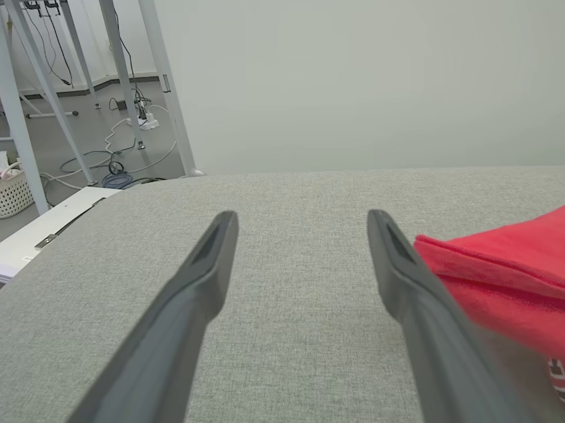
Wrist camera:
What is the Euclidean distance between pixel (x=347, y=294) and pixel (x=283, y=106) (centimetres)? Answer in JSON.
=> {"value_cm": 47.3}
How much extra depth does pixel (x=283, y=106) have over pixel (x=415, y=200) (centimetres)? Answer in JSON.
=> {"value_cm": 28.7}
Checking: how far is pixel (x=521, y=324) from pixel (x=430, y=136) (centimetres)? Answer in JSON.
=> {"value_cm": 55.6}
Pixel (x=347, y=294) further away than pixel (x=149, y=136)? Answer in JSON.
=> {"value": false}
Quick check: how far is pixel (x=415, y=200) from pixel (x=75, y=44) (centimetres)? Answer in JSON.
=> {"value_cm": 260.1}
What margin of depth does pixel (x=430, y=136) have over pixel (x=521, y=324) (centimetres)? Answer in JSON.
=> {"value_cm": 48.5}
what depth is pixel (x=75, y=44) at
Use centimetres. Answer in JSON.
=> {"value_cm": 212.6}
